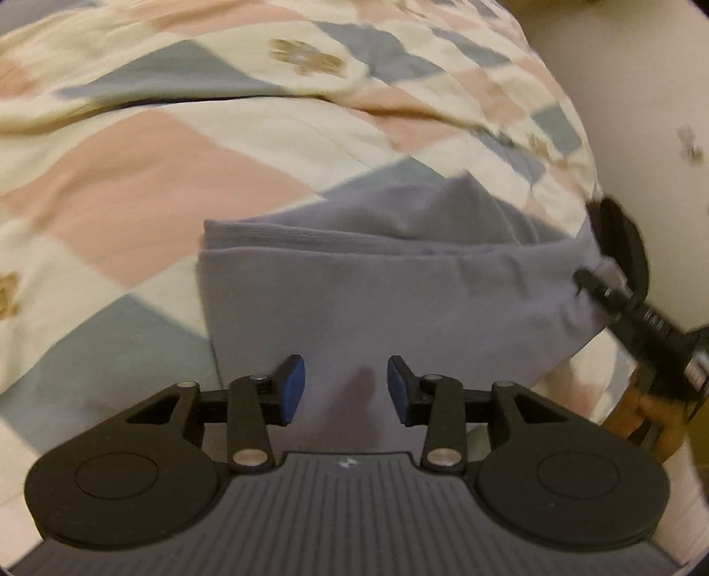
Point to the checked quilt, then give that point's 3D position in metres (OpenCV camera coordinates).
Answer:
(186, 145), at (-0.107, -0.089, 0.184)

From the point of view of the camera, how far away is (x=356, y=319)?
170 mm

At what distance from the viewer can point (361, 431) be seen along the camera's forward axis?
0.15m

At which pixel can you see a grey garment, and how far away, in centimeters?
(376, 292), 17.6 centimeters

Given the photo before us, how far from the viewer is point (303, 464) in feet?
0.19

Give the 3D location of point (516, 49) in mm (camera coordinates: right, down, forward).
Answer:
(379, -523, 532)

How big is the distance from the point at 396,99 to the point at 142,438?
1.191ft

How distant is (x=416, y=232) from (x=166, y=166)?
17.1 cm

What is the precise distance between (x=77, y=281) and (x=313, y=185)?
0.538ft

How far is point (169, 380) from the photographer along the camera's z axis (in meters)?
0.14

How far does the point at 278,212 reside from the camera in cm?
19.3

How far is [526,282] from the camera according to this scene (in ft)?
0.74

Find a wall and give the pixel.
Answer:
(656, 110)

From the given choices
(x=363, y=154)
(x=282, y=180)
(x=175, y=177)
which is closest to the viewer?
(x=175, y=177)

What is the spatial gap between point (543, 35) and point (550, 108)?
5.196ft

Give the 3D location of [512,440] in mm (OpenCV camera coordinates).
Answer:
(37, 36, 61)

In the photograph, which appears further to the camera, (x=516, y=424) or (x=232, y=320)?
(x=232, y=320)

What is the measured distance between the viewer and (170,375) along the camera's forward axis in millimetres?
144

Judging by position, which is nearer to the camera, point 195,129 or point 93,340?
point 93,340

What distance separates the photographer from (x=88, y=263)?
136mm
